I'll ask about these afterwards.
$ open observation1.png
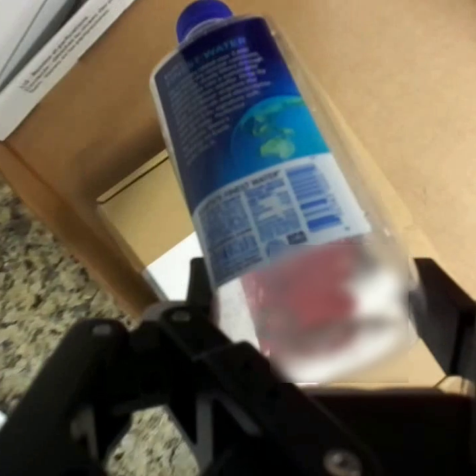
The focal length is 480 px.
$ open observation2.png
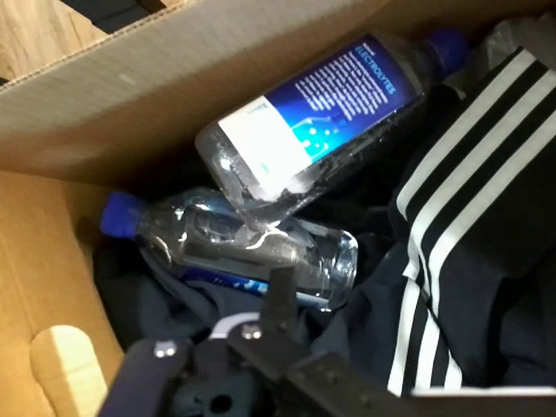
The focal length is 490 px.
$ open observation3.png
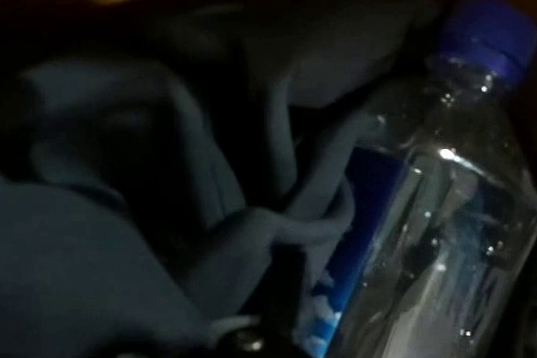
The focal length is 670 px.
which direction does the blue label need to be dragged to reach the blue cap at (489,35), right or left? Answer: Right
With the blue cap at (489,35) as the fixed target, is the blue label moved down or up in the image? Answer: Up
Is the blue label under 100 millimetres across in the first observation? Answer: Yes
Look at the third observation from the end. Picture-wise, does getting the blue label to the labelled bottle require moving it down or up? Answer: Down
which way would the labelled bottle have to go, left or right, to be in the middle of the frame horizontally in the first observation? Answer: Left
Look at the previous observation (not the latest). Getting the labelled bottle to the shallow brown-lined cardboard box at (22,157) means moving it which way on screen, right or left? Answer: Left
